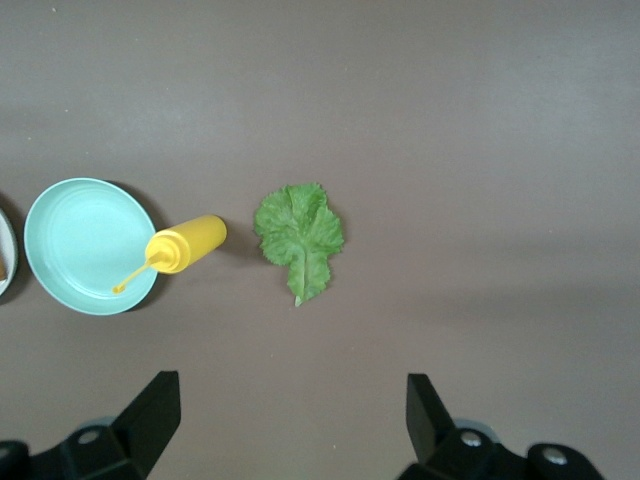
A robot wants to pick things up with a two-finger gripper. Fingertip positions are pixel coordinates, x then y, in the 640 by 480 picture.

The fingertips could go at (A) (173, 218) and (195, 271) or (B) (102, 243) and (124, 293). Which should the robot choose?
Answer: A

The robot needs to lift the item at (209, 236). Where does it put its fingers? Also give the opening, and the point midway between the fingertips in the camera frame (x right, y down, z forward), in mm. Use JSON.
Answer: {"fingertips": [[152, 217], [199, 279]], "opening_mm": 84, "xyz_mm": [-161, 8, 426]}

